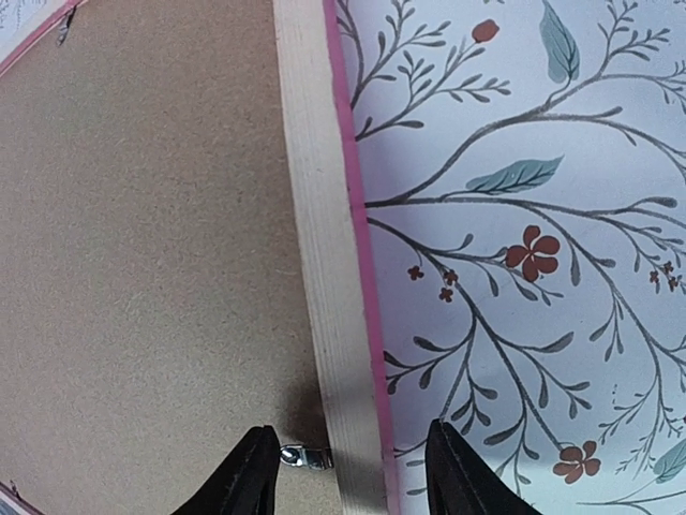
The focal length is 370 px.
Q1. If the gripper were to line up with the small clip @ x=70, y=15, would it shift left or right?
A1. left

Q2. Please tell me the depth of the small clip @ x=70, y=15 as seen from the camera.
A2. 116 mm

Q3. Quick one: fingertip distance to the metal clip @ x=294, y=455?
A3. 23 mm

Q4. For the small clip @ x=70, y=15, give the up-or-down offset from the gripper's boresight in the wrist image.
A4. up by 144 mm

